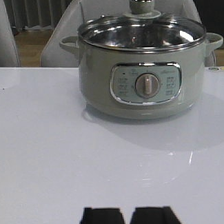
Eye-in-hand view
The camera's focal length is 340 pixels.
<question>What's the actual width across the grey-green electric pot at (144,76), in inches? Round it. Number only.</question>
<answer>10</answer>
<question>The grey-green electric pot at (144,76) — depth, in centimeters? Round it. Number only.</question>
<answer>55</answer>
